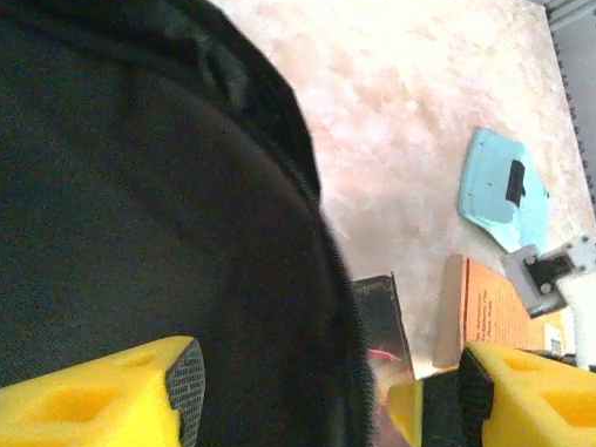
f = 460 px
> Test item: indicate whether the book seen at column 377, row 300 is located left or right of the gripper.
Right!
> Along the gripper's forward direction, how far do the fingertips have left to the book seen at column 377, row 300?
It's 9.0 in.
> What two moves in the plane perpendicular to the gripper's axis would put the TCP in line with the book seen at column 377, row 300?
It's 1.5 in to the right and 6.6 in down.
